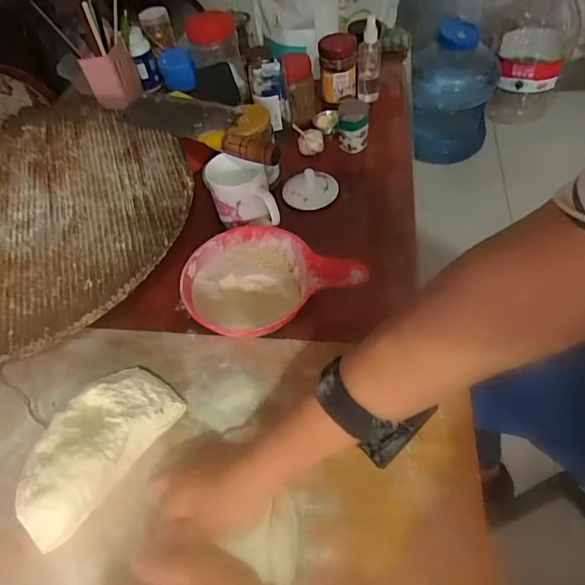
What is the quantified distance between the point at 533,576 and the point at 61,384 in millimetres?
826

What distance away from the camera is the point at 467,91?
52.38 inches

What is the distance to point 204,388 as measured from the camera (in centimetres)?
50.6

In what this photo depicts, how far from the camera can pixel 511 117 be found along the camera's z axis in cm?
160.5

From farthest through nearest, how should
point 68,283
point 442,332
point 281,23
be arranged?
point 281,23
point 68,283
point 442,332

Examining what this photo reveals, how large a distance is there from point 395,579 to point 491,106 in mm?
1610

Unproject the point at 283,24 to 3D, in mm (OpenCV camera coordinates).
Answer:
(-16, -428, 738)

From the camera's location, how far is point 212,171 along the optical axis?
0.651 metres

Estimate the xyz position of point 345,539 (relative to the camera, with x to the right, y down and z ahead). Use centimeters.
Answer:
(4.5, 21.1, 39.3)

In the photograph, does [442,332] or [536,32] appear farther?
[536,32]

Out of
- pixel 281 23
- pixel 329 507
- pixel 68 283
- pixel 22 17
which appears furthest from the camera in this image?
pixel 22 17

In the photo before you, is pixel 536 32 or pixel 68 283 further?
pixel 536 32

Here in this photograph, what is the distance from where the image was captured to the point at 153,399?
1.521 feet

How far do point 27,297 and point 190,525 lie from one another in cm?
29.8

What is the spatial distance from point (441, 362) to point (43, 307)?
401mm

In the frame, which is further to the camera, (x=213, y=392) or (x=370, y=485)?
(x=213, y=392)

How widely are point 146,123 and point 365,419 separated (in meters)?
0.581

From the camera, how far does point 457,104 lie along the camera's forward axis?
1324 mm

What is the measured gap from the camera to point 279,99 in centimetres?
73.5

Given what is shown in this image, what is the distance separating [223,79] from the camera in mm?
775

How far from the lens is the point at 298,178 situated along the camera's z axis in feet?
2.372

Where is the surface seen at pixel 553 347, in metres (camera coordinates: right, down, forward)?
(0.155, 0.033, 0.279)

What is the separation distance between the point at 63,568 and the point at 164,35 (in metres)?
0.936
